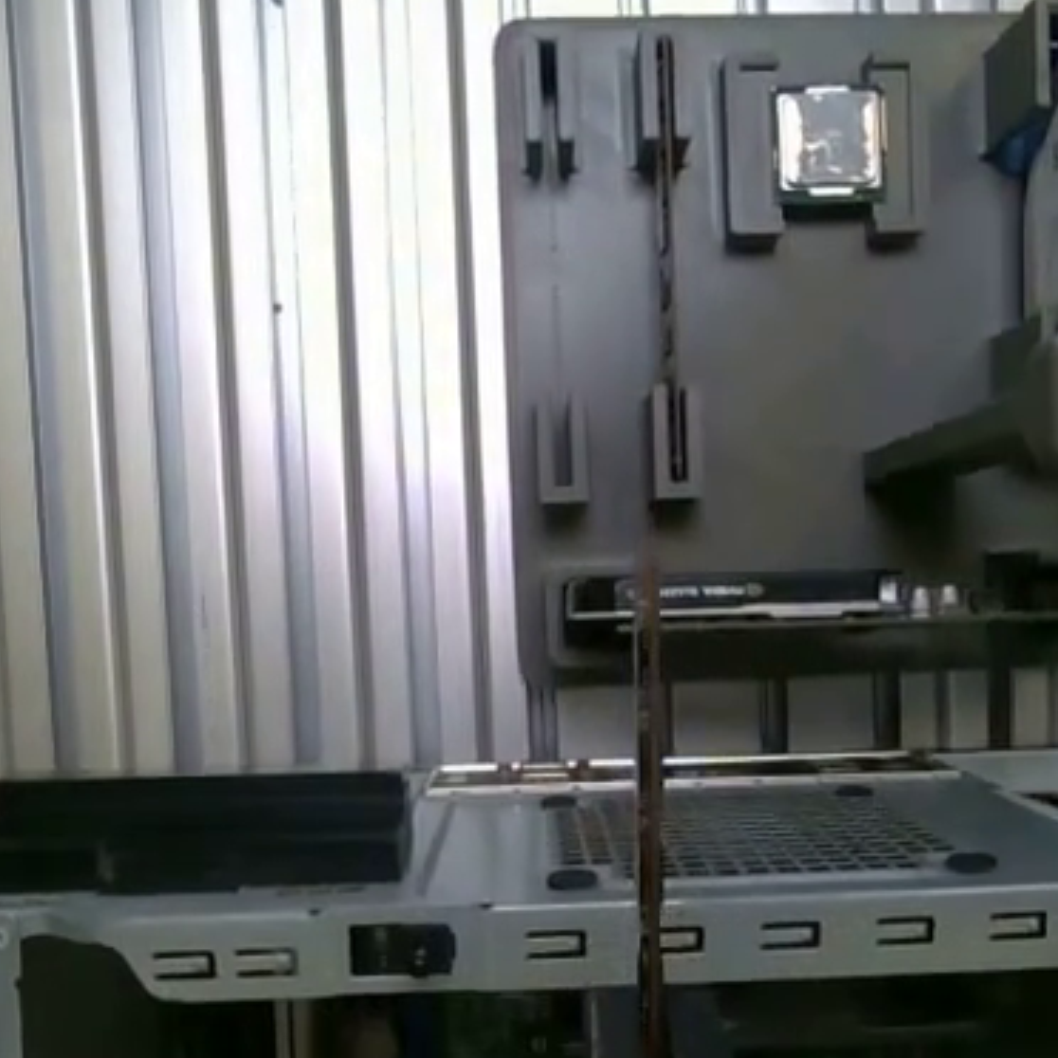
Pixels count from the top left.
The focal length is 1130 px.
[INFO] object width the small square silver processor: 1.3 inches
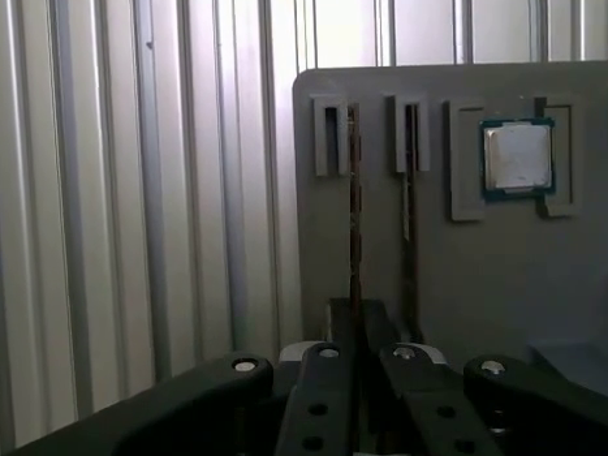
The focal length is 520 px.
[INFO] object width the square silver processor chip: 1.3 inches
